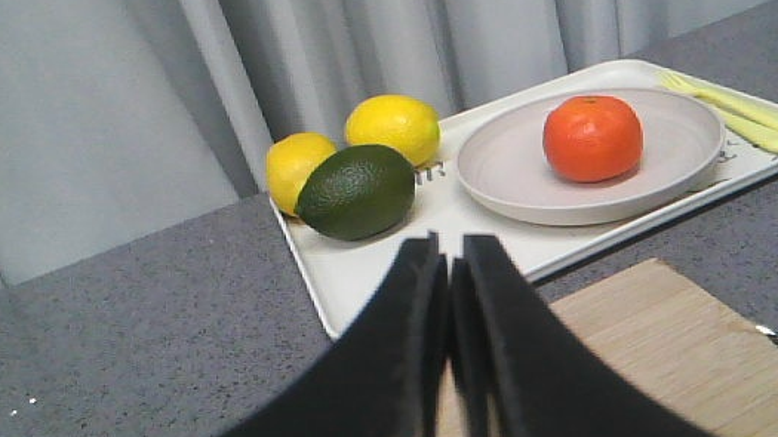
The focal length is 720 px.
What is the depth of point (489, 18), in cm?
71.7
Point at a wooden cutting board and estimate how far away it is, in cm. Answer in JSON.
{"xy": [649, 323], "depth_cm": 36.5}
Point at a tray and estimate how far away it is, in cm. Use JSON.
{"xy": [344, 273], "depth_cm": 49.2}
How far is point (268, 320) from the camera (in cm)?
46.4
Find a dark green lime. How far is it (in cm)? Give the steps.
Position in the image: (356, 194)
Opposite edges: (301, 192), (414, 192)
Span in the image = 414 − 301 = 113 px
True span ≈ 7.9 cm
Depth = focal length × true span ÷ span in the image = 720 × 7.9 ÷ 113 = 50.3 cm
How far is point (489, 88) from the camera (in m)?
0.74
